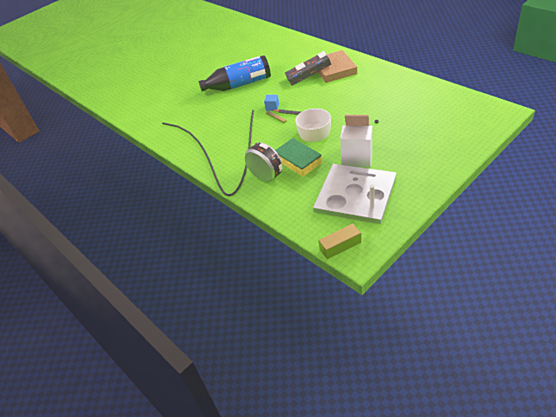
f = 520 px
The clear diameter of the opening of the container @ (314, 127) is 8.0 centimetres.
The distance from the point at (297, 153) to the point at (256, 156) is 10.9 centimetres.
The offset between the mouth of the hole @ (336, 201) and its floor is 1.2 centimetres.
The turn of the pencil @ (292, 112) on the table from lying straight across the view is 21°.
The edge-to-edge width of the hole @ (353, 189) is 3.6 centimetres.
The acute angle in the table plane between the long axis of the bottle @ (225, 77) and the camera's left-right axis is 19°.
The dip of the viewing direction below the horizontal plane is 45°.
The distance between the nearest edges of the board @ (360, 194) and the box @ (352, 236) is 3.6 centimetres.
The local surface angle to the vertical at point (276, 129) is 90°.
